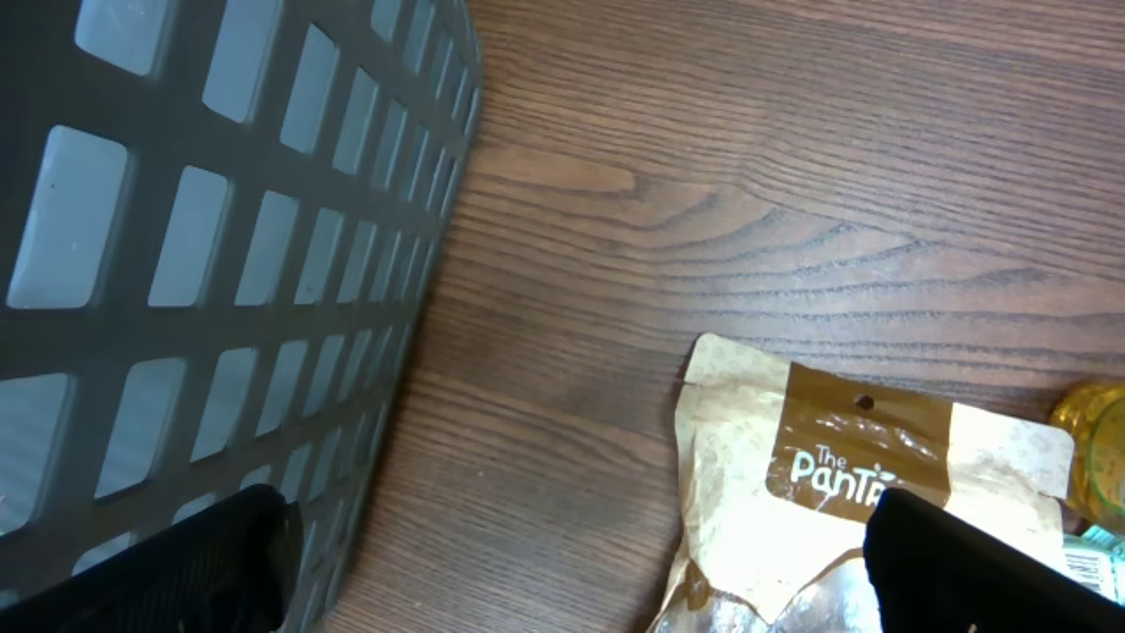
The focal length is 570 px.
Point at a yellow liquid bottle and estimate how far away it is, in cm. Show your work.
Pixel: (1087, 414)
Endpoints: (1087, 385), (1087, 517)
Span in the image = 517 - 385 = 132 px
True span ≈ 5.4 cm
Depth = focal length * true span / span in the image = 570 * 5.4 / 132 = 23.3 cm
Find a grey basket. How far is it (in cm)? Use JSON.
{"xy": [236, 132], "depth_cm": 11.2}
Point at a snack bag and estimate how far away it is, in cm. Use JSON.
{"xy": [798, 438], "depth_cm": 24.0}
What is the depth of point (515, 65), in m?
0.285
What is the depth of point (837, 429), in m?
0.241
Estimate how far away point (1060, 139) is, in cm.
24.9
